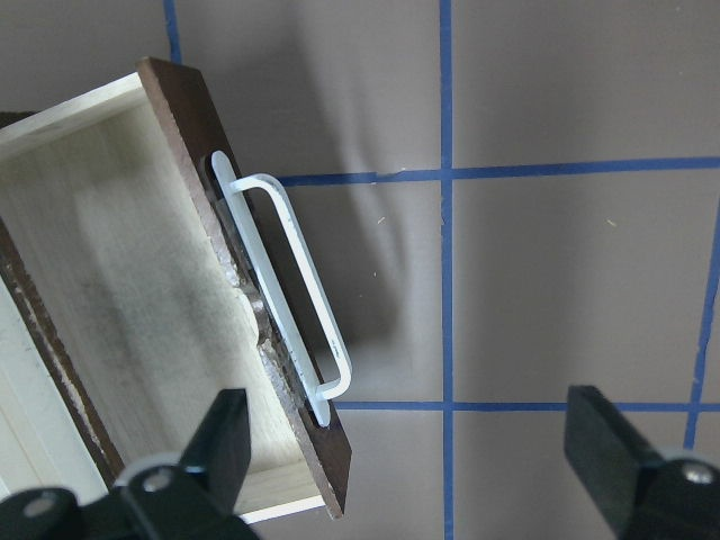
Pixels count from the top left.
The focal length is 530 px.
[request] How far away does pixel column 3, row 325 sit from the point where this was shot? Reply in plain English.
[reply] Pixel column 3, row 325 sits about 0.308 m away.
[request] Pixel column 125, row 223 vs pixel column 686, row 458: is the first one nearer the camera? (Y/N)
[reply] N.
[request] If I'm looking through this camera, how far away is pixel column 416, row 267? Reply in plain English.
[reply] 0.500 m, roughly.
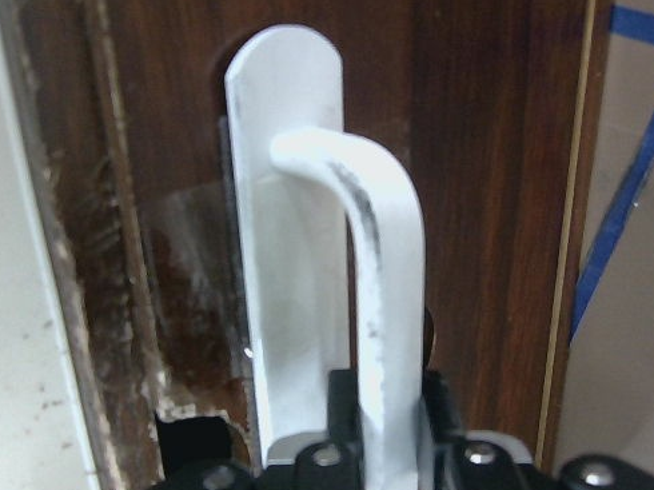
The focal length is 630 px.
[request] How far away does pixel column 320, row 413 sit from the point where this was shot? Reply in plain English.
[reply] Pixel column 320, row 413 sits about 0.157 m away.
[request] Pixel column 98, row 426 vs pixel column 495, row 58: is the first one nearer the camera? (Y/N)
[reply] Y.
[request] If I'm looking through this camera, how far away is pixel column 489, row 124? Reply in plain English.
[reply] 0.200 m, roughly.
